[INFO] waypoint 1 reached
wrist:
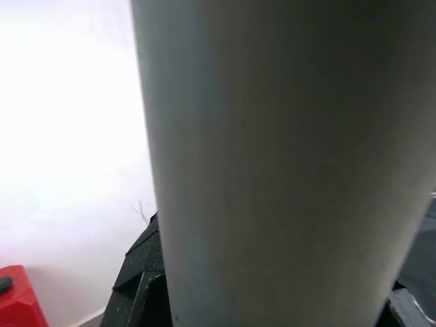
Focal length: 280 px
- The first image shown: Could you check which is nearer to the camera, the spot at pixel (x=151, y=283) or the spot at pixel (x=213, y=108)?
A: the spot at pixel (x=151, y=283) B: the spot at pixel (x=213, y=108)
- B
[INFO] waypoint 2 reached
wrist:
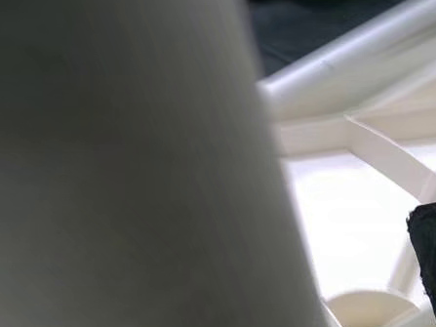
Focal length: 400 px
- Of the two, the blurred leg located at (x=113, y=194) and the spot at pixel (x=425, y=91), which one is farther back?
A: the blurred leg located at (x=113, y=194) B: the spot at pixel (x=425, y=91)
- B
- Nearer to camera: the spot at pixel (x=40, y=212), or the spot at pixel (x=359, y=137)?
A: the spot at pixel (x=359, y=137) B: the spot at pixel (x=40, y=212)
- B
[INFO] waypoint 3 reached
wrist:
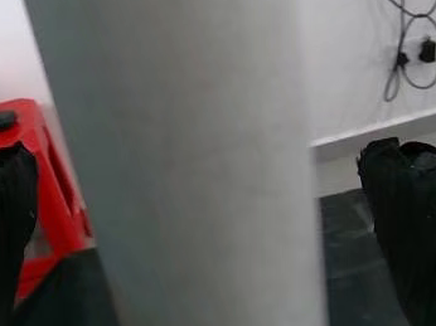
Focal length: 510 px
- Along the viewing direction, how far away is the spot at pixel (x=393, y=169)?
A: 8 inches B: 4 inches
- B
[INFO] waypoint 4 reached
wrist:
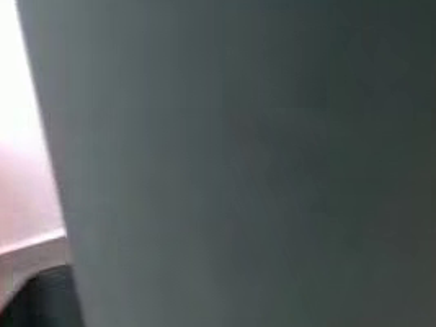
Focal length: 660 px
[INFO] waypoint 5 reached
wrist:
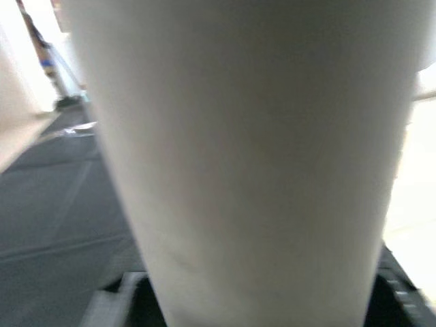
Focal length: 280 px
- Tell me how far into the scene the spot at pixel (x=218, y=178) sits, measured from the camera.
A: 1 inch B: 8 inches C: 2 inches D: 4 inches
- C
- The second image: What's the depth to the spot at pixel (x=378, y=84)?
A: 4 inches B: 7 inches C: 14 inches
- C
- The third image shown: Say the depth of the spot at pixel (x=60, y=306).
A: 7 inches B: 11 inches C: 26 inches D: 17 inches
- B
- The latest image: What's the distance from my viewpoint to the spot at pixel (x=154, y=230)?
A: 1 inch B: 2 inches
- B
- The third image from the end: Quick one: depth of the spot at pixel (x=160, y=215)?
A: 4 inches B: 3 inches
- B
